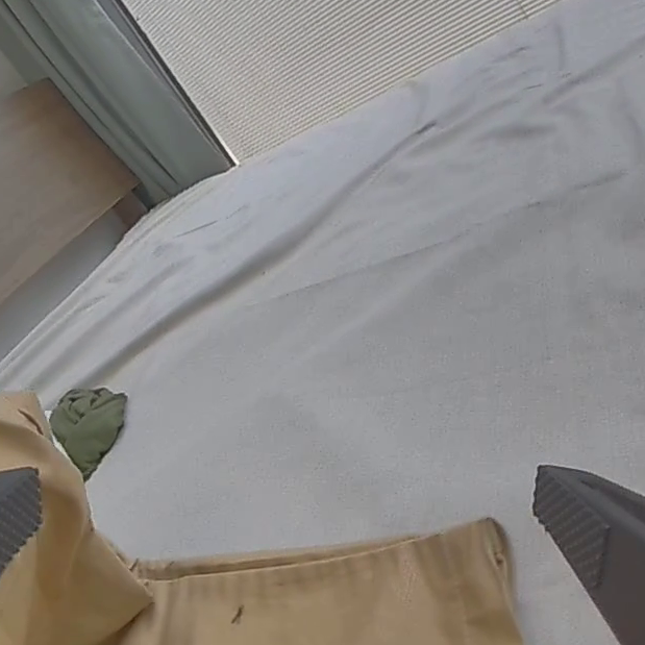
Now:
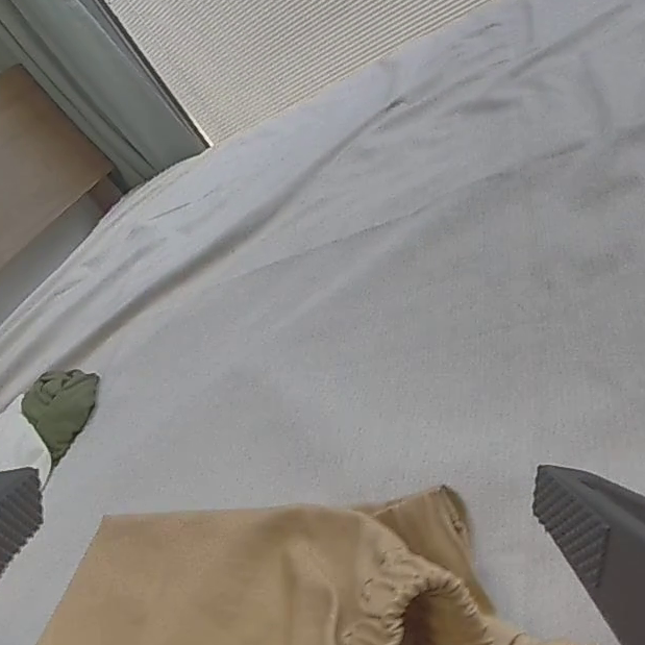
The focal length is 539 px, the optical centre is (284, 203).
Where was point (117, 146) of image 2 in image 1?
[142, 161]
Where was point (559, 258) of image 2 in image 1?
[599, 291]
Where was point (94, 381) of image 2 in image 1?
[122, 401]
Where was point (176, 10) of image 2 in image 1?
[204, 28]
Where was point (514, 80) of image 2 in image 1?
[547, 106]
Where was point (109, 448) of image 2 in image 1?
[139, 469]
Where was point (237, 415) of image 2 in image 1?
[272, 440]
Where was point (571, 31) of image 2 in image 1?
[604, 57]
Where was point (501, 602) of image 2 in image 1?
[541, 633]
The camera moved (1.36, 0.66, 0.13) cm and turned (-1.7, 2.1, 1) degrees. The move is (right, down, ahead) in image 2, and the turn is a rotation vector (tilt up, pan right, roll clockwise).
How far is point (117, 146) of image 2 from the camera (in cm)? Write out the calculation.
Same point in image 1: (142, 161)
Lens distortion: small
With the camera's turn undone = (142, 161) rotated by (1.7, -2.1, -1) degrees = (119, 147)
Parallax in x = 119 − 117 = 2 px, too small to triangulate
Depth by eye ≈ 138.4 cm
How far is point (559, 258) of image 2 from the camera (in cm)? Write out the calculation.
Same point in image 1: (599, 291)
Lens distortion: too large to triangulate
Depth by eye ≈ 27.2 cm
